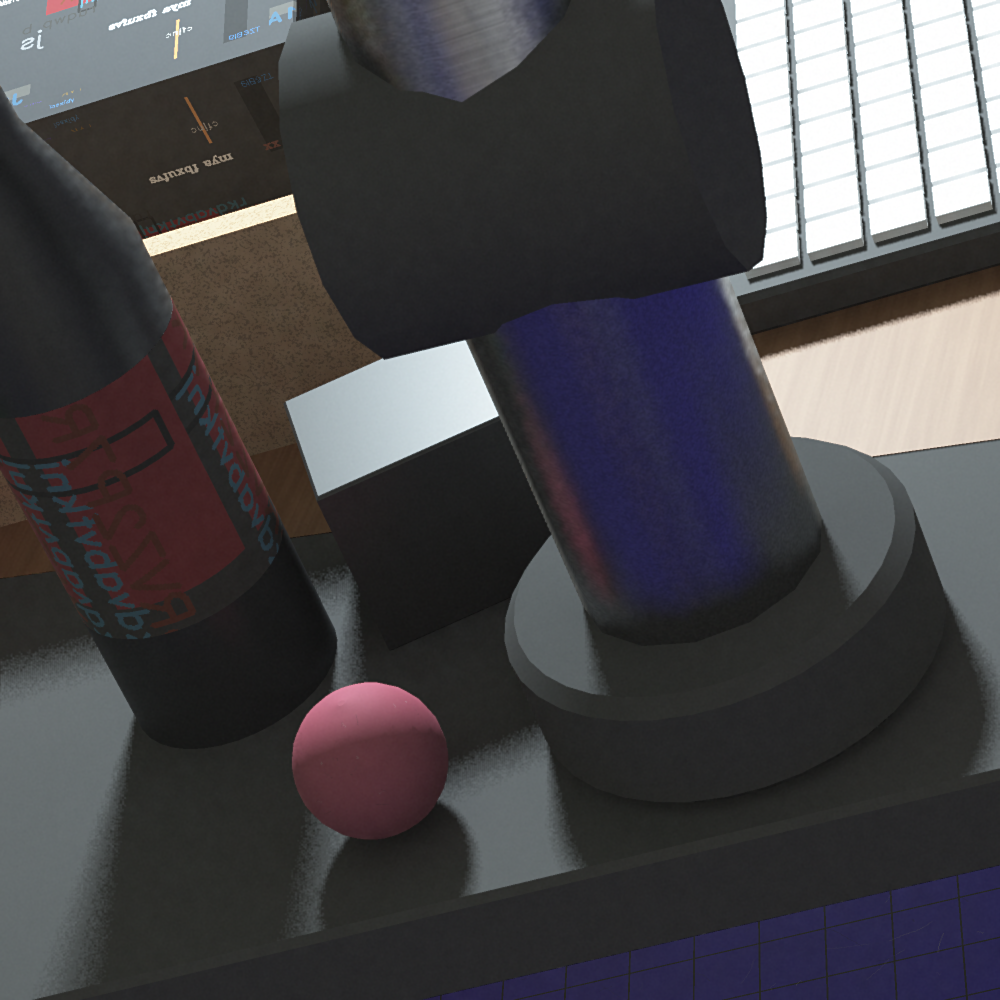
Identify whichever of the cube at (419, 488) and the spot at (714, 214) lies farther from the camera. cube at (419, 488)
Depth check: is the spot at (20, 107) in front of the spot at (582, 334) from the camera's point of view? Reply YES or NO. NO
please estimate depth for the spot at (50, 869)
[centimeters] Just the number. 93.3
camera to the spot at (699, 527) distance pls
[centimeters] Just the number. 83.4
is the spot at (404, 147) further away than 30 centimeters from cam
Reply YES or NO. YES
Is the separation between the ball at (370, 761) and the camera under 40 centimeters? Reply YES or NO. NO
